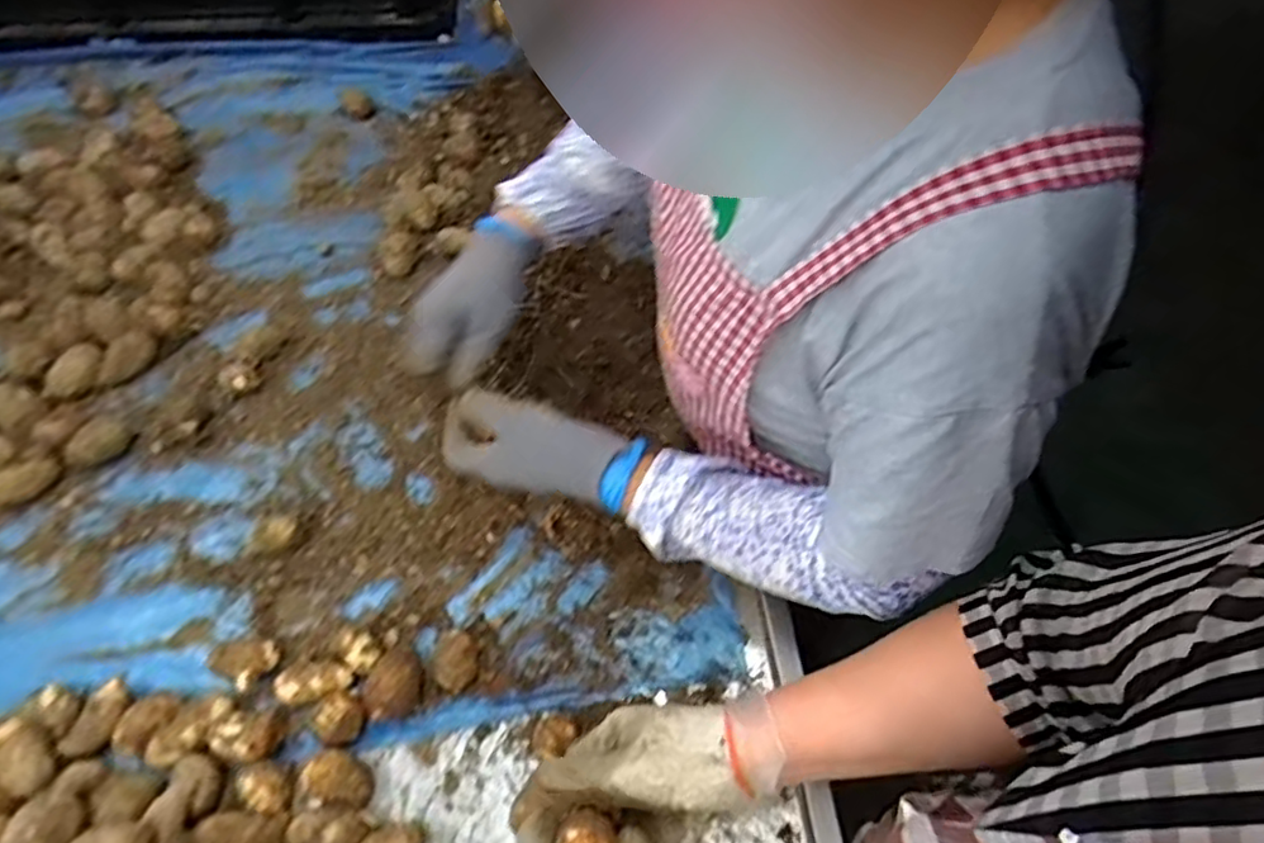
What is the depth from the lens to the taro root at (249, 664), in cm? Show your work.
Opposite edges: (222, 677), (272, 639)
True size across the view ≈ 4.9 cm
Size in pixels = √((272 - 222)² + (677 - 639)²) = 63 px
Focal length ≈ 750 px
Distance from the camera = focal length × true size / size in pixels = 750 × 4.9 / 63 = 58.3 cm
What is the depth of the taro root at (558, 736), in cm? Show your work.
Opposite edges: (531, 736), (578, 736)
True size across the view ≈ 3.7 cm
Size in pixels = 578 - 531 = 47 px
Distance from the camera = focal length × true size / size in pixels = 750 × 3.7 / 47 = 59.0 cm
